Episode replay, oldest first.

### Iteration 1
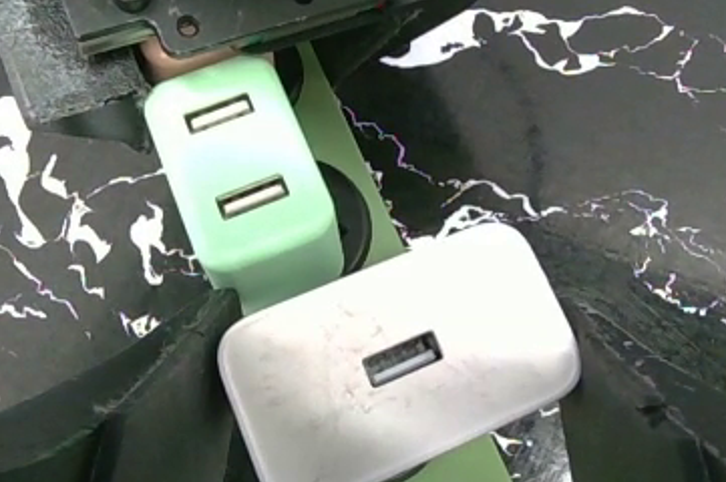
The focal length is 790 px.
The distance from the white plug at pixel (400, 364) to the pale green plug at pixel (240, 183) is 0.044m.

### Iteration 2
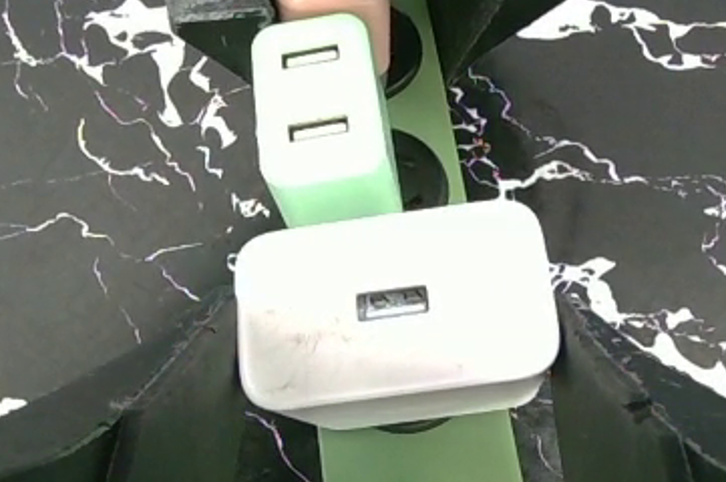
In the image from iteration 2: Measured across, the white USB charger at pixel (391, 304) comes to 0.052m.
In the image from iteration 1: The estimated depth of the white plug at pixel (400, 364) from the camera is 0.126m.
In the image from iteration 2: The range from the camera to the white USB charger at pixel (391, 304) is 0.131m.
